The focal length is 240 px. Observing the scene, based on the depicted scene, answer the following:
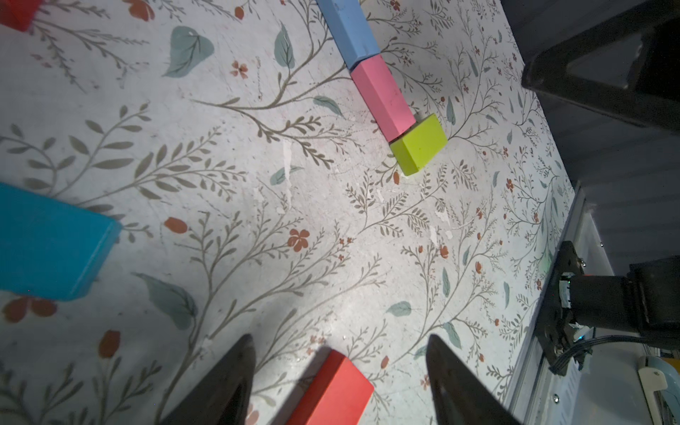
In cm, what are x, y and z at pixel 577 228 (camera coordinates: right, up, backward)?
(45.5, -2.9, -45.3)

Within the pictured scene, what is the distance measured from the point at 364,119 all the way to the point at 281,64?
7.3cm

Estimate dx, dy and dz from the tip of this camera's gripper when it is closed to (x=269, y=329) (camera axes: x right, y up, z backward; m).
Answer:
(-0.038, -0.009, -0.033)

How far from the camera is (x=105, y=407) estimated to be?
9.1 cm

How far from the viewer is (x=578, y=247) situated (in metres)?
0.437

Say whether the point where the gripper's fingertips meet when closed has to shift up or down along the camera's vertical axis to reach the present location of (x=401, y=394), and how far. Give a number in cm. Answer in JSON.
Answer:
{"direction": "down", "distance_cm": 6.9}

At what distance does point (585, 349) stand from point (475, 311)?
204 mm

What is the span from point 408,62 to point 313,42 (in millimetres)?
112

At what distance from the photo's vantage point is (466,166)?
0.270 metres

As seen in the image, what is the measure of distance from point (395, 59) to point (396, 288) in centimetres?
20.0

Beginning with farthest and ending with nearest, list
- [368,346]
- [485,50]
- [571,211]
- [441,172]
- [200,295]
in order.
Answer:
[571,211] → [485,50] → [441,172] → [368,346] → [200,295]

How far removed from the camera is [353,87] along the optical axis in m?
0.194

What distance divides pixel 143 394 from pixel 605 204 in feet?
2.536

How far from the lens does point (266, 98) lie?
15.0 cm

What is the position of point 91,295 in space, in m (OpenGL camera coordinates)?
(-0.098, -0.031, -0.094)

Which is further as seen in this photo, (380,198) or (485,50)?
(485,50)

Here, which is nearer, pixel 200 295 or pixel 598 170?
pixel 200 295

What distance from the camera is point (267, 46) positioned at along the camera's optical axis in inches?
6.16

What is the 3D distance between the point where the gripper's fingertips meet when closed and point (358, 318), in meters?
0.067

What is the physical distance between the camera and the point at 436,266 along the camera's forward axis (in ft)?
0.694

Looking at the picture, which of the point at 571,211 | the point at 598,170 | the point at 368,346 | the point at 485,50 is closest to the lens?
the point at 368,346

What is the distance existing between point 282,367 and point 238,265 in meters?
0.057

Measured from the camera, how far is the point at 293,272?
0.460ft

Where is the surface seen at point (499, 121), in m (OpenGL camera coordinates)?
(0.231, 0.122, -0.342)

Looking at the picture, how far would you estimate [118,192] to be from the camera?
104 mm

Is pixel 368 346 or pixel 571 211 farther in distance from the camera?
pixel 571 211

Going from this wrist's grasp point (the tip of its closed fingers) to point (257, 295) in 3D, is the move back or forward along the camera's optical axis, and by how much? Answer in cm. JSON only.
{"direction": "forward", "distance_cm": 3.2}
